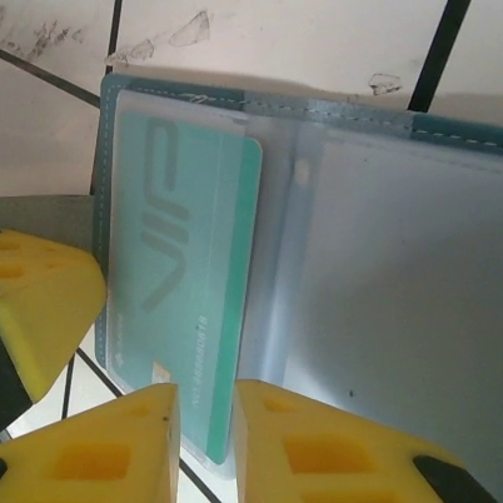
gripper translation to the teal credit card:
Left 0.5 cm, up 2.7 cm and forward 4.9 cm
